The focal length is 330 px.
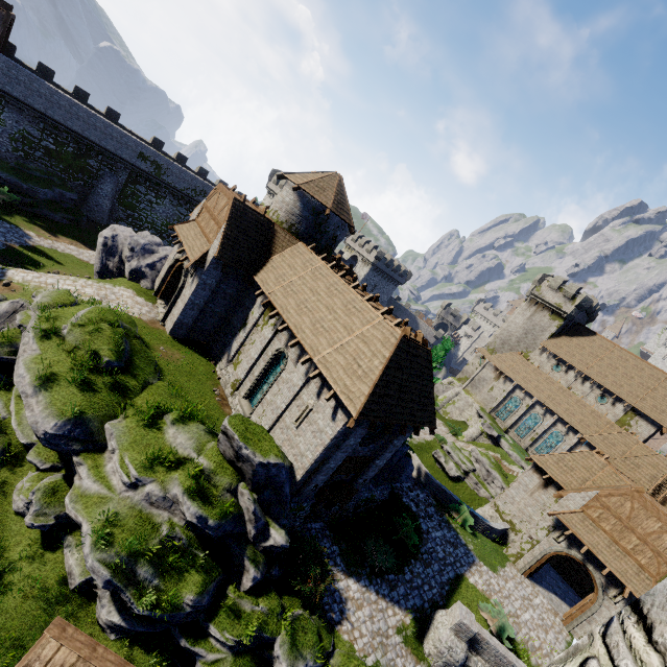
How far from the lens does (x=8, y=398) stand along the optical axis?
14.5 m

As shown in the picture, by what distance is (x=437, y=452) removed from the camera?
112ft

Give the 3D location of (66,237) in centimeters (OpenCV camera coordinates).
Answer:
(-2515, -906, 3138)

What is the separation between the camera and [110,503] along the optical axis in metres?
11.5

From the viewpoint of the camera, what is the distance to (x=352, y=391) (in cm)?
1362

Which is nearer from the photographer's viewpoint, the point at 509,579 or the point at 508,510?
the point at 509,579

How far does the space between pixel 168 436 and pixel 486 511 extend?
1034 inches

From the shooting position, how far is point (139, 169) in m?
38.4

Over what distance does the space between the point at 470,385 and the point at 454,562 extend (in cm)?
3232

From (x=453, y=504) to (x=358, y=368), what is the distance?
53.9 feet

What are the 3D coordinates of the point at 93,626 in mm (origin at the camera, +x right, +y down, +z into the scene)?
(-8036, 9811, 11187)

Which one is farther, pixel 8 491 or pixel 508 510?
pixel 508 510

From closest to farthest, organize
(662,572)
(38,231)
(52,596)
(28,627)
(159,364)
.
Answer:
1. (28,627)
2. (52,596)
3. (159,364)
4. (662,572)
5. (38,231)

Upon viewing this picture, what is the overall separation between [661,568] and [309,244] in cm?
2816

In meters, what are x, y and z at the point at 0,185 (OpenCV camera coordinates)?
(-29.32, -13.07, 29.33)

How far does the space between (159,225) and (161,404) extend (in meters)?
36.3

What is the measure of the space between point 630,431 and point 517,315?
63.5ft

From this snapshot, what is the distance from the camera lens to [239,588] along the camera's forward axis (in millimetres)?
12350

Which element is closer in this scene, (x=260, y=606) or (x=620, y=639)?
(x=620, y=639)

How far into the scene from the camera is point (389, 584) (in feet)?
57.7

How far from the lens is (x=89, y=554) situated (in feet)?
34.2

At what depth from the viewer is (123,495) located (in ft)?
38.2

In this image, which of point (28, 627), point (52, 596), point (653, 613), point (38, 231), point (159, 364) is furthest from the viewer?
point (38, 231)
